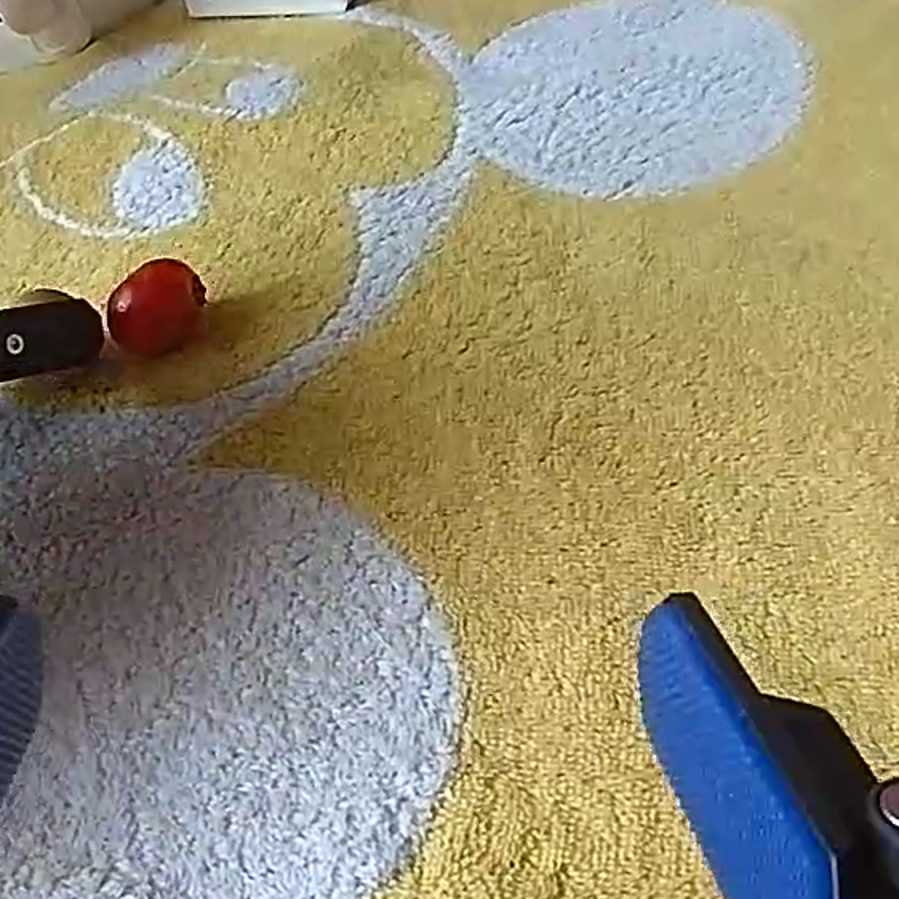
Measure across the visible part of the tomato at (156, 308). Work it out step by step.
Physical size ≈ 3.2 cm
Edges: (117, 348), (194, 271)
Size in pixels = √((194 - 117)² + (348 - 271)²) = 109 px
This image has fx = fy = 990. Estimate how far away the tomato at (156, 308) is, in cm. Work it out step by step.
Depth = focal length · physical size / size in pixels = 990 · 3.2 / 109 = 29.1 cm
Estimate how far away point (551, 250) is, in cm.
28.6
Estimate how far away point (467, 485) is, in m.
0.229
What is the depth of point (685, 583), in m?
0.195
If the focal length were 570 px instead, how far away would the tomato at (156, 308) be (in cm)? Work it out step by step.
Depth = focal length · physical size / size in pixels = 570 · 3.2 / 109 = 16.7 cm
